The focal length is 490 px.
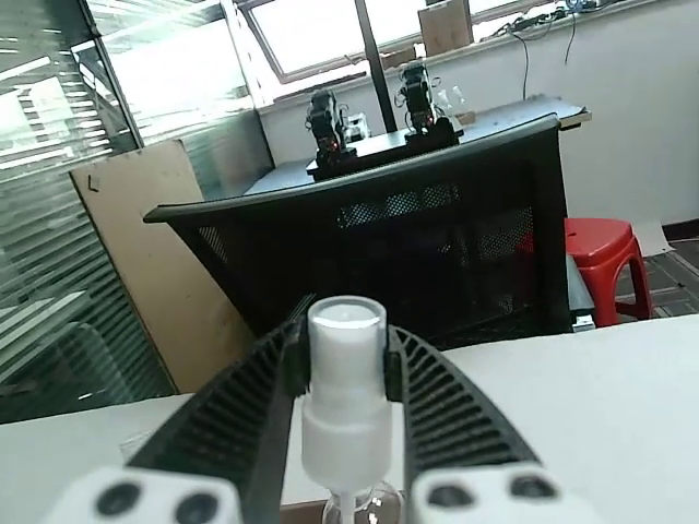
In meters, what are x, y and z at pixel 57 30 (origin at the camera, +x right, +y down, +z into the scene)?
(-0.576, -0.453, 0.998)

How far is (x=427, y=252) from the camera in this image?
24.53 inches

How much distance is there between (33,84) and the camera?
0.906 metres

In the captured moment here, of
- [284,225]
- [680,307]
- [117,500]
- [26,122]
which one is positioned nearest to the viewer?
[117,500]

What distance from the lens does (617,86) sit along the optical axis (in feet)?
6.079

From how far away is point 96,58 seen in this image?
1098 mm

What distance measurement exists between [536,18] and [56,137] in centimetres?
164.8

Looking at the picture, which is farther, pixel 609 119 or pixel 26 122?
pixel 609 119

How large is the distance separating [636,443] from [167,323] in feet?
2.867

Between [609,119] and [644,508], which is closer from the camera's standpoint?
[644,508]

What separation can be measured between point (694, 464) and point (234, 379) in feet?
1.224

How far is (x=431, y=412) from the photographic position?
0.315 ft

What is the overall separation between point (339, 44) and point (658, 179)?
1.390 metres

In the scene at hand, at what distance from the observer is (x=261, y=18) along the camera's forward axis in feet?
6.645

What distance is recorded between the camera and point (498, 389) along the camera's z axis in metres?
0.469

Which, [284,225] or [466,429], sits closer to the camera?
[466,429]

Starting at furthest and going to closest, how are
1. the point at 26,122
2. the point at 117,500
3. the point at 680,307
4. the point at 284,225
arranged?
1. the point at 680,307
2. the point at 26,122
3. the point at 284,225
4. the point at 117,500

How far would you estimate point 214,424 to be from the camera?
9.3 cm

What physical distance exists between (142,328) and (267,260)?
0.496 meters

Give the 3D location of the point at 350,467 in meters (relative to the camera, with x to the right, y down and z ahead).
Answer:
(0.002, 0.057, 0.134)

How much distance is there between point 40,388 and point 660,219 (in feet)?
7.199

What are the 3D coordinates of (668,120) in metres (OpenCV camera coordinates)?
(1.230, -0.508, 1.878)

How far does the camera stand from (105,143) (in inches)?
41.91
